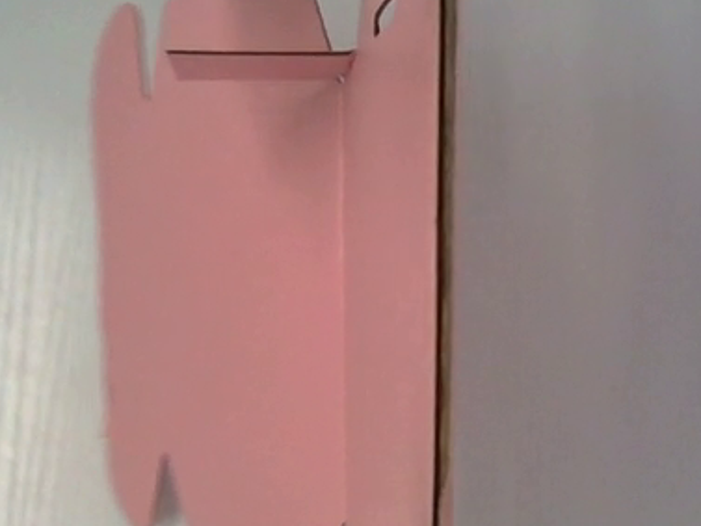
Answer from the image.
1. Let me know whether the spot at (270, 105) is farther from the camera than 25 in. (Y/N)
N
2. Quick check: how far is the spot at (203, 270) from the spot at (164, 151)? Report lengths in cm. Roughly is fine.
6 cm
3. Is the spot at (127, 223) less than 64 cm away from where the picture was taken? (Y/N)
Y
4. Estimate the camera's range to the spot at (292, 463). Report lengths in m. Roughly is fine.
0.31 m
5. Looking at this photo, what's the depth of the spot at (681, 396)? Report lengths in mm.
345 mm
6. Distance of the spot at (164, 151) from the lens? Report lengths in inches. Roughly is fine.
14 in
